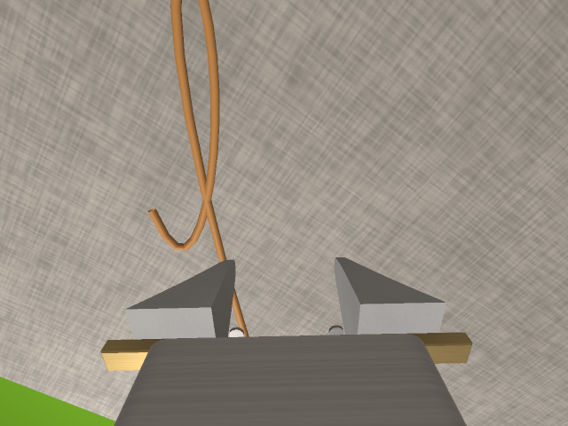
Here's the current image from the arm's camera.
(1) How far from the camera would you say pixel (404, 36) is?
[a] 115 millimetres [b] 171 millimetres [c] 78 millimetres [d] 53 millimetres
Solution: [b]
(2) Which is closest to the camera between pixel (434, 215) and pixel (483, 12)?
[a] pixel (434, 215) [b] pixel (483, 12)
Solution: [b]
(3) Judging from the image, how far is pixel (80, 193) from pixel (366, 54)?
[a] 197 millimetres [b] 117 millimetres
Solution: [a]
